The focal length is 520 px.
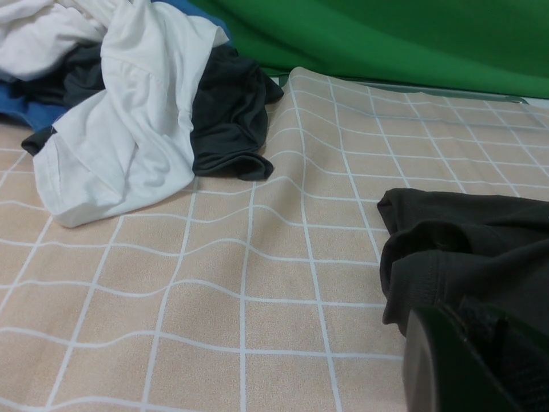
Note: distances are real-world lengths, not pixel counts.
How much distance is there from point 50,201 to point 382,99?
1.270ft

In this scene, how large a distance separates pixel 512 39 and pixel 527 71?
0.156 feet

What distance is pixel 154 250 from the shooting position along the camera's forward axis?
0.350 m

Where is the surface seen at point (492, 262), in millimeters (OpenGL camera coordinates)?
(112, -29, -271)

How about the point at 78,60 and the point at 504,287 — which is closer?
the point at 504,287

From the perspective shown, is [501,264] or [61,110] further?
[61,110]

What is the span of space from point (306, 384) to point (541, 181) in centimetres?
33.3

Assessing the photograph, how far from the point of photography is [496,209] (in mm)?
405

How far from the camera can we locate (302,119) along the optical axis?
0.500 m

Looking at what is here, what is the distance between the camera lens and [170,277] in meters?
0.329

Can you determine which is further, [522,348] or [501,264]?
[501,264]

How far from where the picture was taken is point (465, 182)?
0.470 m

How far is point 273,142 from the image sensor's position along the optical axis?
46.9 centimetres

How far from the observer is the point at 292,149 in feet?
1.472

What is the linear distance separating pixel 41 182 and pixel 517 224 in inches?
13.24

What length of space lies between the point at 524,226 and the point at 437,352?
0.287 m

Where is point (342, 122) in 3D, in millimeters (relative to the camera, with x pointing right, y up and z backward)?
(70, 86, -535)

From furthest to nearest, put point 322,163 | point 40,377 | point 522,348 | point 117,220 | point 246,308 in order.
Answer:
point 322,163, point 117,220, point 246,308, point 40,377, point 522,348

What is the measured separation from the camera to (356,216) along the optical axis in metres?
0.407

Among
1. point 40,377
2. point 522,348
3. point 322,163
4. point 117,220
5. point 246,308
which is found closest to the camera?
point 522,348

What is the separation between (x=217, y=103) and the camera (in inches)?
19.17

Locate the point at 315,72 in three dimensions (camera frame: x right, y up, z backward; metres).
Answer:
(0.050, 0.160, -0.626)

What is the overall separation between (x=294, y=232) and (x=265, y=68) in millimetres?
309
